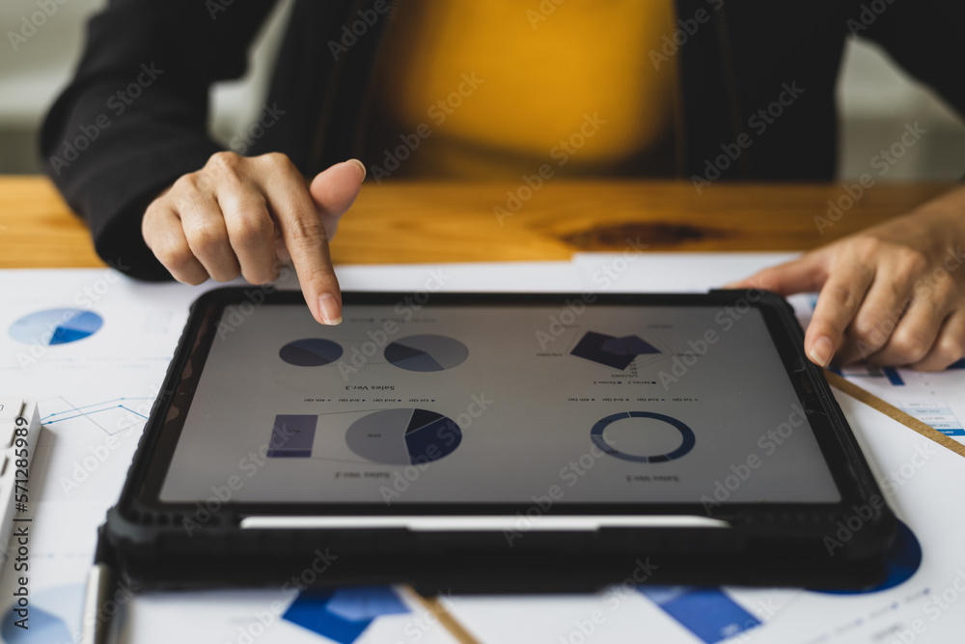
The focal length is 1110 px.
[INFO] the tablet screen at (497, 409) to the tablet at (500, 444) straight line: 2.3 centimetres
[INFO] the tablet tip-to-tip length: 25.8 centimetres
